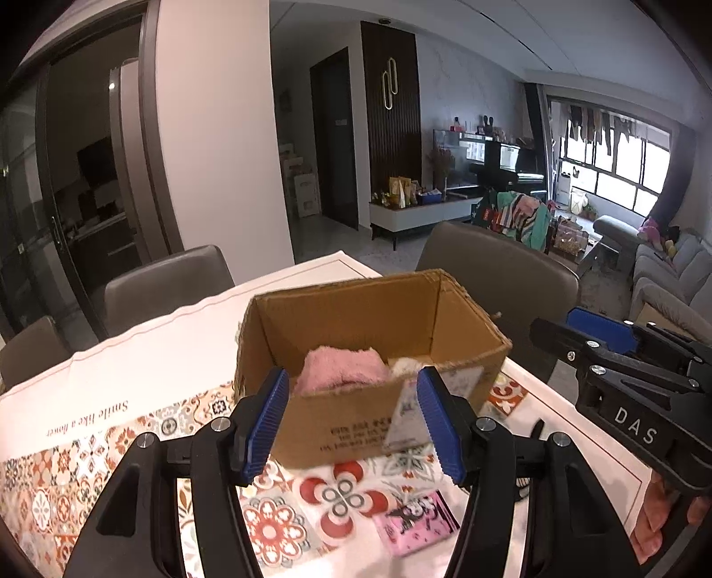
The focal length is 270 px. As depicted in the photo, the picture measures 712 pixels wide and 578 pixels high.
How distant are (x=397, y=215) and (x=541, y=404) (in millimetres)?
2191

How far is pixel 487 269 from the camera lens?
484 millimetres

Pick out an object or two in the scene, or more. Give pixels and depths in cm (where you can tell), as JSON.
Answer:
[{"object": "cardboard box", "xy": [333, 426], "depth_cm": 21.3}, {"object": "desk", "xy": [111, 378]}, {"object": "pink printed sock", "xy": [416, 523], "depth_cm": 18.6}, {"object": "fluffy pink cloth", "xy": [341, 367], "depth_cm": 31.0}]

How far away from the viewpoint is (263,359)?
294 millimetres

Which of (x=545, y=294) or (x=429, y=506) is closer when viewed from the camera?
(x=429, y=506)

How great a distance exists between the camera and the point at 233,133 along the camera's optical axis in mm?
1048

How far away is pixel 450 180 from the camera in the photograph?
279.4 centimetres

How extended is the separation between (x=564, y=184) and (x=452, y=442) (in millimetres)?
5938

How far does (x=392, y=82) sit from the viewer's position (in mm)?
1914

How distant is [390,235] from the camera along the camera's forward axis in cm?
259.5

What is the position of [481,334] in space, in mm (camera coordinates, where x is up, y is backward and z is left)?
(-31, -247, -126)

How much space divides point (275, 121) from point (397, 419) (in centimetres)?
142.6

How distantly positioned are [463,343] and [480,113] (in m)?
3.788

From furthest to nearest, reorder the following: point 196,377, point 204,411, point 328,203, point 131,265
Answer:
point 328,203 > point 131,265 > point 196,377 > point 204,411

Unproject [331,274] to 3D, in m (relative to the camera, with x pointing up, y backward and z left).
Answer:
(0.068, -0.647, 0.050)

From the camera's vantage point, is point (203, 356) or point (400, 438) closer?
point (400, 438)

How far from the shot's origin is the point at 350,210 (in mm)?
2981

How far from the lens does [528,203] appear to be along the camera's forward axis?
1.045 meters
